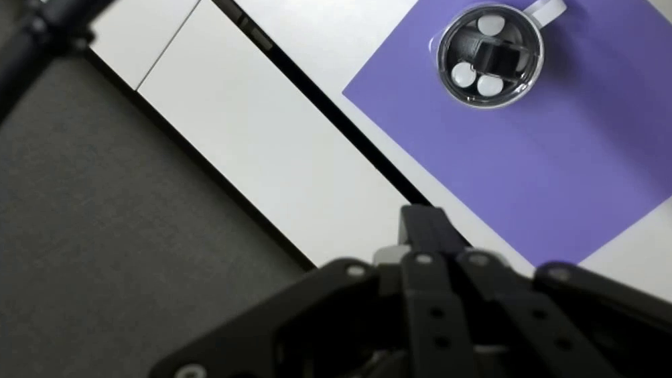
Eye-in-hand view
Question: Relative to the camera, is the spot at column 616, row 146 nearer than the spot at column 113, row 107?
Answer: Yes

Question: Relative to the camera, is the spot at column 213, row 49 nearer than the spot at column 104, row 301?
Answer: No

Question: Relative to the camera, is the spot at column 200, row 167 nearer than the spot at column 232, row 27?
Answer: No

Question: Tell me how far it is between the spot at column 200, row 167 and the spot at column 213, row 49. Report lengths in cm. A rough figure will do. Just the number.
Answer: 15

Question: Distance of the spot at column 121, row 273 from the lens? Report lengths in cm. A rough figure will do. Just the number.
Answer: 47

